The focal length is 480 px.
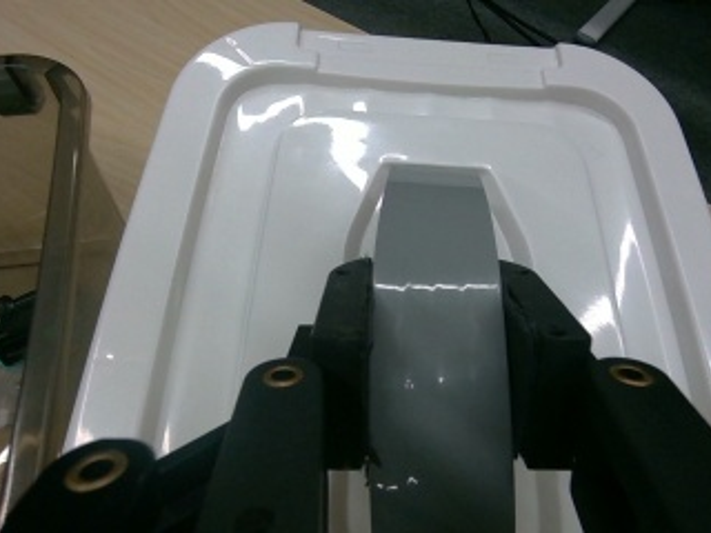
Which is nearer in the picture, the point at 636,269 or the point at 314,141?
the point at 636,269

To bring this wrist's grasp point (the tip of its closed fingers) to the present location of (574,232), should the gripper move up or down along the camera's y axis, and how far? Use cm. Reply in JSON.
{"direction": "up", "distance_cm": 1.9}

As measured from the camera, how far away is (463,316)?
0.08 m

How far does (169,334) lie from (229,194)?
50mm

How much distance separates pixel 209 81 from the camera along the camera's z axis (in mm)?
165

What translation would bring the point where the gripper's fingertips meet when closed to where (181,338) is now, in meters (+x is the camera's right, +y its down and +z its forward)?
(-0.056, 0.008, 0.003)

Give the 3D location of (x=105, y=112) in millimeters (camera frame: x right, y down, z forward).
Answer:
(-204, -126, 406)

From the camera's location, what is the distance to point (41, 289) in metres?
0.18

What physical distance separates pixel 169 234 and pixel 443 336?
0.254 feet

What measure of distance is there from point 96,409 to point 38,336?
0.308 feet

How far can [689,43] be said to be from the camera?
5.128ft

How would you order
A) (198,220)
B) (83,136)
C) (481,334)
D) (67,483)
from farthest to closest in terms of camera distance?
1. (83,136)
2. (198,220)
3. (481,334)
4. (67,483)

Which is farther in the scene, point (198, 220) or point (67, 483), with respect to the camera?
point (198, 220)

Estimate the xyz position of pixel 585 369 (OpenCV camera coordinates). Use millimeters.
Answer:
(35, 16, 72)

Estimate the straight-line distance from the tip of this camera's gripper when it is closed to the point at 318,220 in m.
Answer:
0.05

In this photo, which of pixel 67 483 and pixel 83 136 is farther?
pixel 83 136

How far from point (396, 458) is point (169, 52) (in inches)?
18.43

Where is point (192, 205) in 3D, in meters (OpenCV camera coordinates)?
(-0.044, -0.017, 0.133)

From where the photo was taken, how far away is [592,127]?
16.7cm

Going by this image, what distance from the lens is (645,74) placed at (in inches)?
58.11

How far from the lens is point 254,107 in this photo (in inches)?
6.58

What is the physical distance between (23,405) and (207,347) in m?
0.09

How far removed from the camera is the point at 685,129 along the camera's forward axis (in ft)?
4.43

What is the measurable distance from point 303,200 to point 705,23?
83.38 inches

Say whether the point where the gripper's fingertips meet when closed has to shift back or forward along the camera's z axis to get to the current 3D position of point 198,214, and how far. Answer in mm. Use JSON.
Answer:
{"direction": "forward", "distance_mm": 25}

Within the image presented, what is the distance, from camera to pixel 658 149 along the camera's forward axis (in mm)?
156

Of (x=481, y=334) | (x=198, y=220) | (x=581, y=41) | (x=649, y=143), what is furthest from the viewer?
(x=581, y=41)
